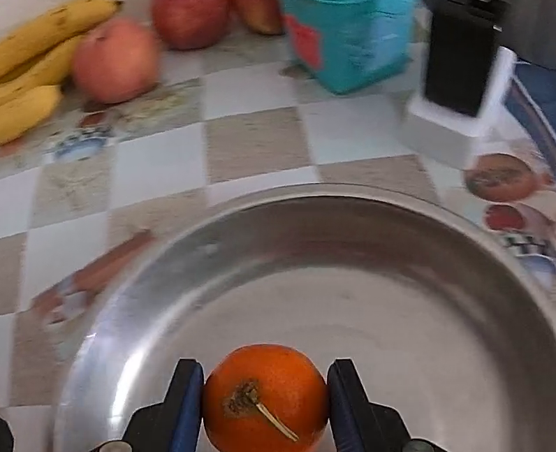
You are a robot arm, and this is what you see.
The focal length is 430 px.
Measured from the camera, the closer of the bowl at pixel <508, 271> and the spot at pixel <302, 154> is the bowl at pixel <508, 271>.
Measured from the camera, the closer of the spot at pixel <303, 276> and the spot at pixel <230, 154> is the spot at pixel <303, 276>.
Measured from the camera, the closer of the spot at pixel <31, 346> and the spot at pixel <4, 440> is the spot at pixel <4, 440>.
Measured from the camera, the closer of the spot at pixel <313, 425> and the spot at pixel <146, 232> is the spot at pixel <313, 425>.
